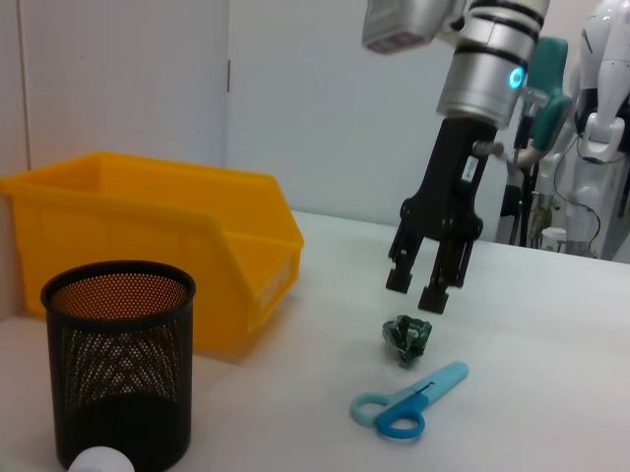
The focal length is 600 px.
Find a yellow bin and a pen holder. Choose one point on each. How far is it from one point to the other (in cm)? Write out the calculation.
Yellow bin: at (62, 215), depth ≈ 46.8 cm
Pen holder: at (96, 356), depth ≈ 31.3 cm
Difference across the image ≈ 11.3 cm
Depth difference = 46.8 - 31.3 = 15.5 cm
Total distance = √(difference across the image² + depth difference²) = √(11.3² + 15.5²) = 19.2 cm
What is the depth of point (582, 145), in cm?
174.0
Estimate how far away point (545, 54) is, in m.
1.652
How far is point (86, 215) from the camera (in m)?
0.462
